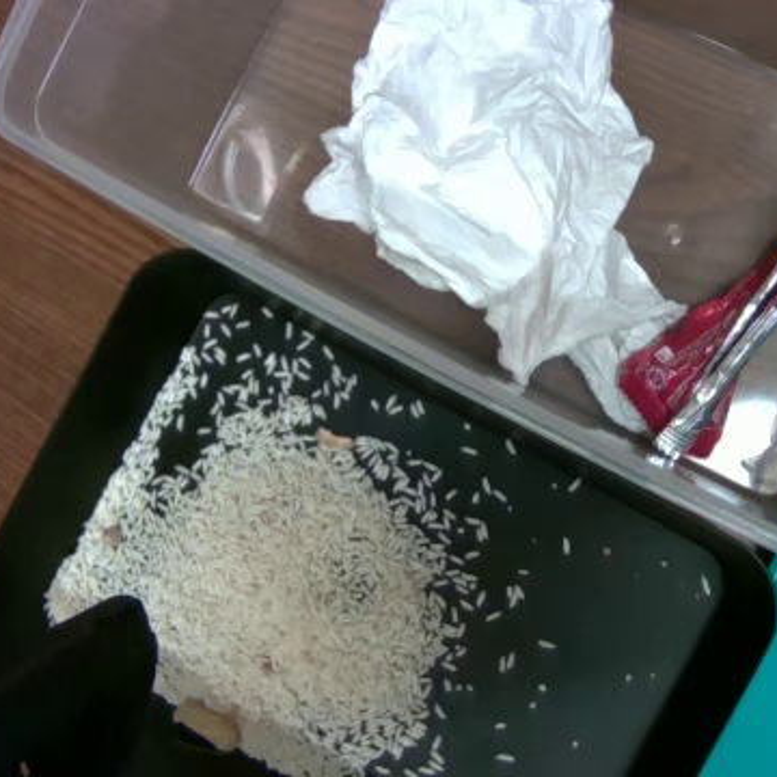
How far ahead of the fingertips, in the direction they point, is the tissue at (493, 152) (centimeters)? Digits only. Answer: 21
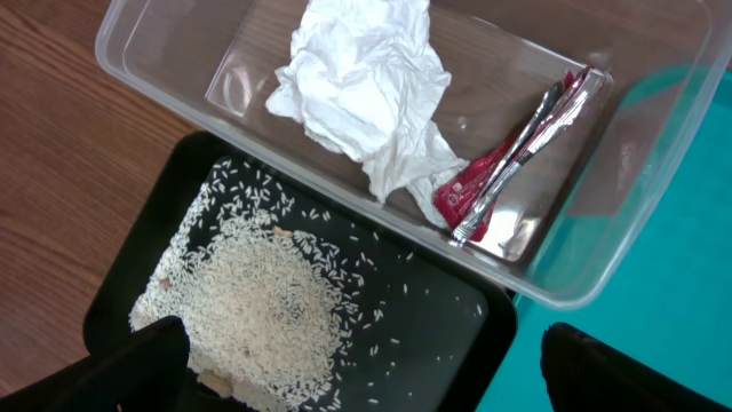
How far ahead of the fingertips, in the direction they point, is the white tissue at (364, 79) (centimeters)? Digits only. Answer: 21
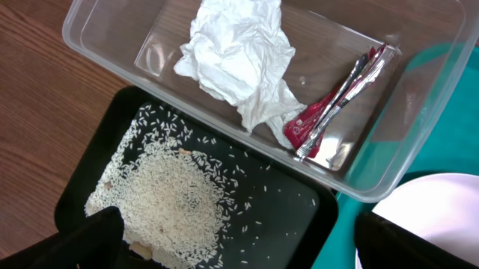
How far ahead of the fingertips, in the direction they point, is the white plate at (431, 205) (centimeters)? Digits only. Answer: 13
